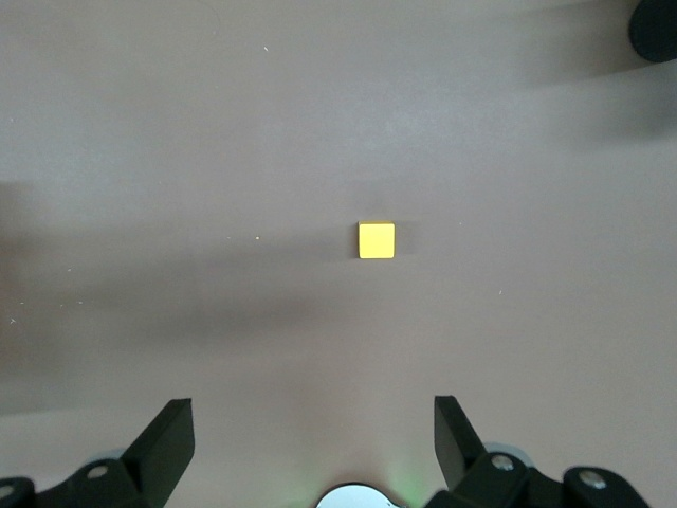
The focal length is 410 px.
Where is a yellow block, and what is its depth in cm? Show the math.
Location: (378, 239)
Endpoints: (376, 220), (376, 258)
Span in the image = 258 - 220 = 38 px
Actual span ≈ 5.5 cm
Distance from the camera = focal length * actual span / span in the image = 410 * 5.5 / 38 = 59.3 cm
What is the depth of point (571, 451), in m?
0.70
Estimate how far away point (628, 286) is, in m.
0.64
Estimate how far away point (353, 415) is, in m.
0.70
